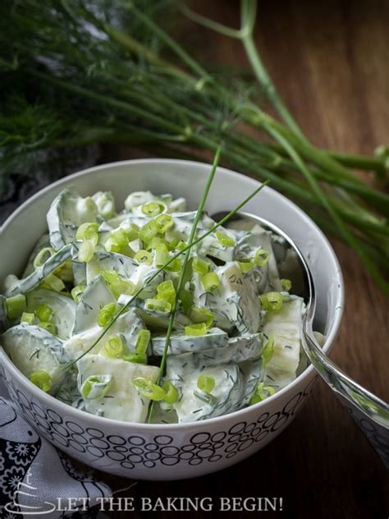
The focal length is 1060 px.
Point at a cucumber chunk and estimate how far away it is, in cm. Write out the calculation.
Pixel: (117, 388)
Endpoints: (82, 358), (146, 413)
Span in pixels = √((146 − 82)² + (413 − 358)²) = 84 px
Real span ≈ 3.5 cm
Depth = focal length × real span ÷ span in pixels = 1060 × 3.5 ÷ 84 = 44.2 cm
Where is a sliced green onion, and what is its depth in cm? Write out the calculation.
Pixel: (148, 388)
Endpoints: (132, 379), (164, 397)
Span in pixels = √((164 − 132)² + (397 − 379)²) = 37 px
Real span ≈ 1.5 cm
Depth = focal length × real span ÷ span in pixels = 1060 × 1.5 ÷ 37 = 43.0 cm
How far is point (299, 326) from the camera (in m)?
0.483
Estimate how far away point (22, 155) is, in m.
0.565
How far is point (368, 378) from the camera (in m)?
0.562
